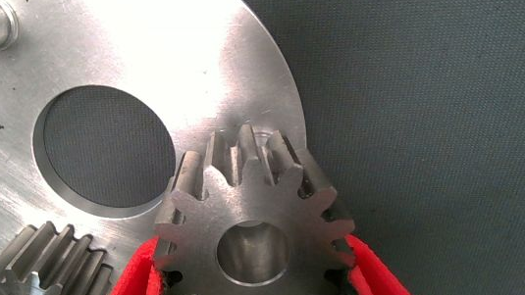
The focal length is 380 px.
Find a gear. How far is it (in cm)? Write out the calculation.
Position in the image: (225, 204)
Edge pixels: (172, 286), (327, 180)
Size in the image = √((327 - 172)² + (286 - 180)²) = 188 px
Physical size ≈ 3.9 cm
Distance = focal length · physical size / size in the image = 380 · 3.9 / 188 = 7.9 cm
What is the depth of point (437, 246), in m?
0.138
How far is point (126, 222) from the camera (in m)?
0.139
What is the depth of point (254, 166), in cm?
7.2
